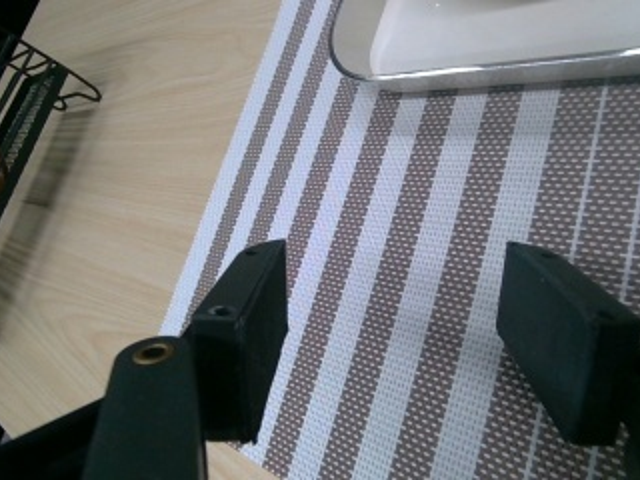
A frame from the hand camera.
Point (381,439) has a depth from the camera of 13 centimetres.
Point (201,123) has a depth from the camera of 25 centimetres.
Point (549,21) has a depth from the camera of 13 centimetres.
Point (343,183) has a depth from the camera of 17 centimetres.
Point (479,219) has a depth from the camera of 13 centimetres.
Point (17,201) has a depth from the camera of 38 centimetres.
